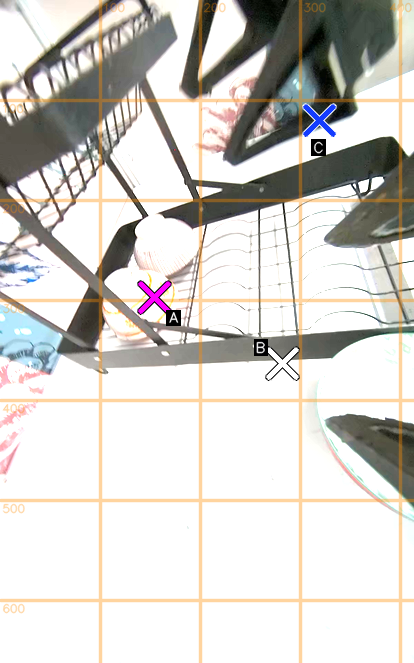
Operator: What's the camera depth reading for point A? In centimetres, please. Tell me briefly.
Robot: Somewhere near 31.1 cm.
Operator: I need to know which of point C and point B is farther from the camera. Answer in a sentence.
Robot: It's point B.
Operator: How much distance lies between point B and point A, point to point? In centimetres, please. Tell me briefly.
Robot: approx 17.2 cm
